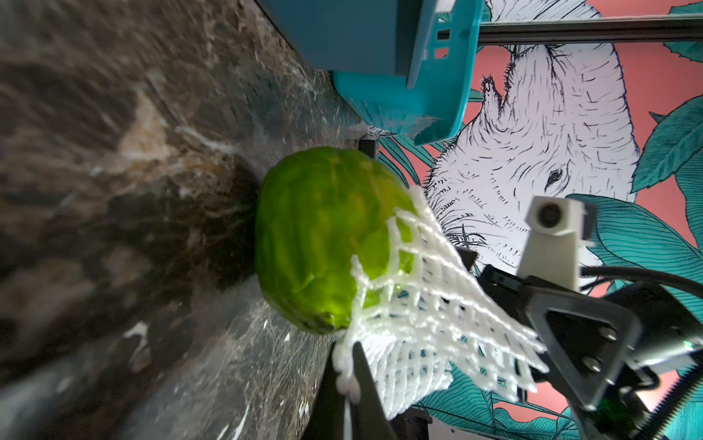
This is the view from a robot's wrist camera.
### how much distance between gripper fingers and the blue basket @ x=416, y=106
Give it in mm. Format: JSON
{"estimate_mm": 173}

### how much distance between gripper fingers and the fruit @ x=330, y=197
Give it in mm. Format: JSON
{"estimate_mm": 57}

